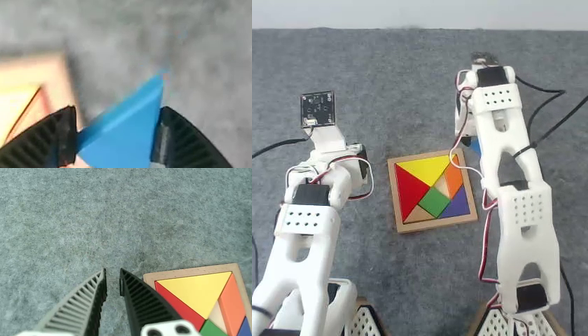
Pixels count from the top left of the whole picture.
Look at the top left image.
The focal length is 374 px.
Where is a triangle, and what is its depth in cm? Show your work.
Pixel: (120, 142)
Edges: (83, 128), (153, 141)
Apparent size = √((153 − 83)² + (141 − 128)²) = 71 px
Actual size ≈ 2.3 cm
Distance from the camera = focal length × actual size ÷ apparent size = 374 × 2.3 ÷ 71 = 12.1 cm
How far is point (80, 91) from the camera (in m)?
0.16
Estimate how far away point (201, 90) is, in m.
0.16
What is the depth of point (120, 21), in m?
0.15
